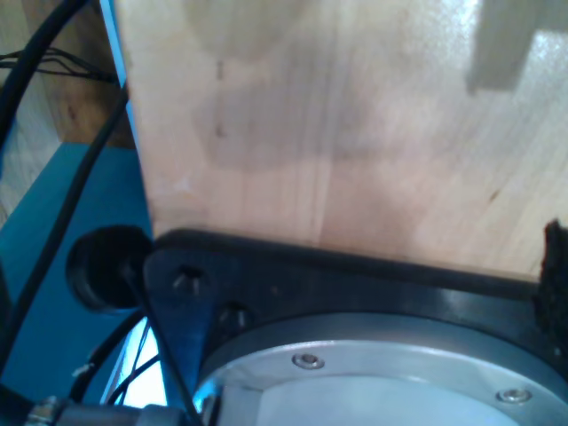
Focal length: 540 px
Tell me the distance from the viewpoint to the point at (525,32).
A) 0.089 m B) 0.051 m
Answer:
A
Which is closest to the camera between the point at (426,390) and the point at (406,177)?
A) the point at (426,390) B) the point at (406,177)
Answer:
B
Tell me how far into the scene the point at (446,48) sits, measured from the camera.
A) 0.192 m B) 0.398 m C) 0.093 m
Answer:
C
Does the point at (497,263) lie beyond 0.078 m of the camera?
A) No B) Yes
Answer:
B
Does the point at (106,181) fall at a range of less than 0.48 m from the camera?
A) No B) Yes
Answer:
A
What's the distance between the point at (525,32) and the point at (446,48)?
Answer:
0.012 m
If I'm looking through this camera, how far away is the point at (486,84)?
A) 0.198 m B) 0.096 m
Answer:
B
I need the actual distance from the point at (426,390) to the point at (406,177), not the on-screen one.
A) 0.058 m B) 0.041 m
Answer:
A
